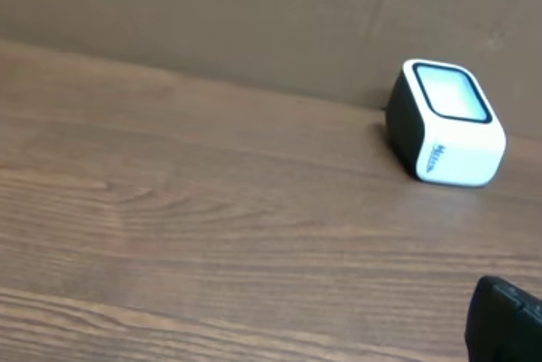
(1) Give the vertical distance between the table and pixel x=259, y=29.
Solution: 2.7 inches
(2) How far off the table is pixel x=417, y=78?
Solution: 3.2 inches
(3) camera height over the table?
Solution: 9.7 inches
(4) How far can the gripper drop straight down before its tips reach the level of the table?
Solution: 6.8 inches
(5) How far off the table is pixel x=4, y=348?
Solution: 0.0 inches
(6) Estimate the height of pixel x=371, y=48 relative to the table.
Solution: 3.0 inches
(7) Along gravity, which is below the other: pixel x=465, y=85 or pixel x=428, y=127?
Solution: pixel x=428, y=127
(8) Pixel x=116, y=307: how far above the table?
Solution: 0.0 inches
